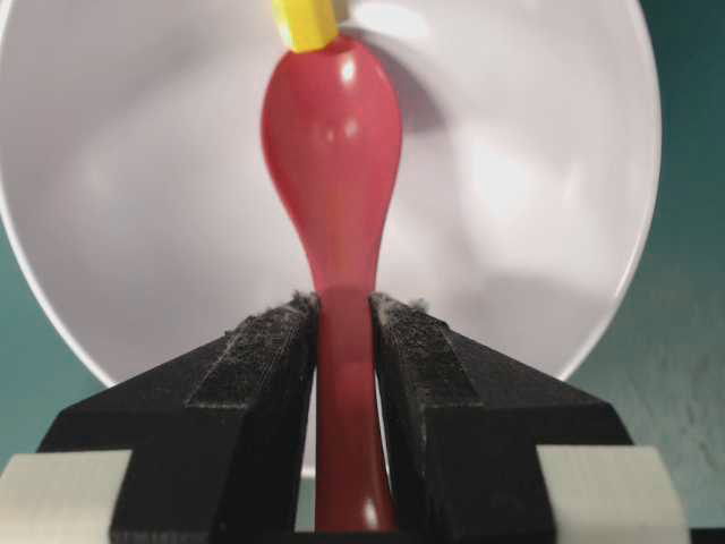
The range offset of the point at (717, 296) beyond the point at (142, 368) is 1.2 in.
